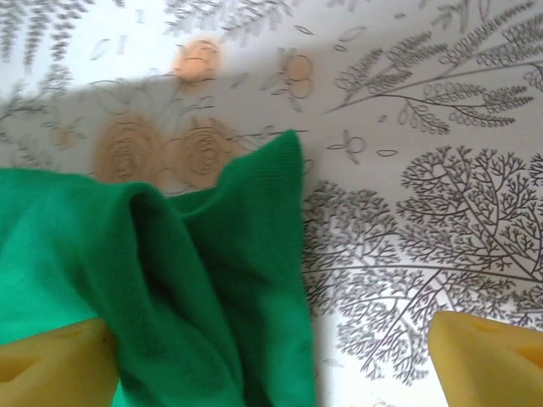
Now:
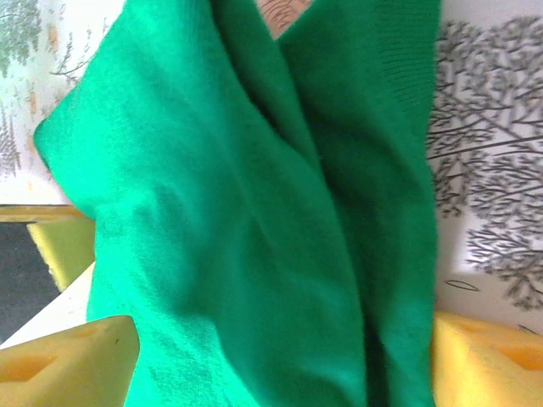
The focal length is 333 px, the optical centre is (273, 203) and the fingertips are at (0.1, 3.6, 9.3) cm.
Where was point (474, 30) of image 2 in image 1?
[341, 190]
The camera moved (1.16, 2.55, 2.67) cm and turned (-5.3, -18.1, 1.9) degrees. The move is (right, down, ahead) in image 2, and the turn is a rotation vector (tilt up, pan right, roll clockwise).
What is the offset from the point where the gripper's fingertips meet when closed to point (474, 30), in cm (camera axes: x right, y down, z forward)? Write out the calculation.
Match in image 1: (341, 190)
Lens distortion: small
With the camera's turn undone = (341, 190) rotated by (5.3, 18.1, -1.9) degrees = (463, 151)
Disparity in y = 151 - 30 = 121 px
Pixels from centre = 151 - 203 = -52 px
Depth = (focal length × move down - pixels from centre × move ahead) / disparity = (333 × 2.55 - (-52) × 2.67) / 121 = (849.15 - (-138.84)) / 121 = 987.99 / 121 = 8.2 cm
Right of the camera = (x - centre x) × depth / focal length = (474 - 273) × 8.2 / 333 = 4.9 cm
Down from the camera = (y - centre y) × depth / focal length = (30 - 203) × 8.2 / 333 = -4.3 cm
From the fingertips = (right, down, depth) - fingertips = (4.9, -4.3, 8.2) - (0.1, 3.6, 9.3) = (4.8, -7.9, -1.1) cm
Between the fingers? no
